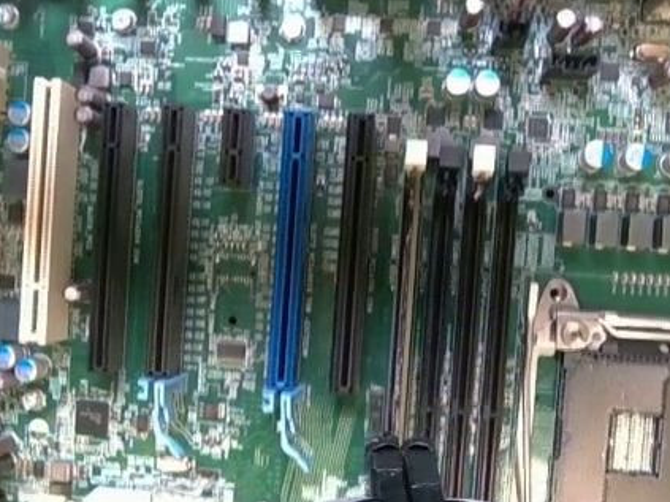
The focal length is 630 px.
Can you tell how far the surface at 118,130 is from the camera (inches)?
8.1 inches.

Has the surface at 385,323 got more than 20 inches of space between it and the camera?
No.

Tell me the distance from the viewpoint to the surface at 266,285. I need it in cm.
21.1 centimeters.

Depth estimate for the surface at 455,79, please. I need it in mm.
200 millimeters.

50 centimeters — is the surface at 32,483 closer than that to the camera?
Yes.

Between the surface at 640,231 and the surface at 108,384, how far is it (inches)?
7.2 inches.

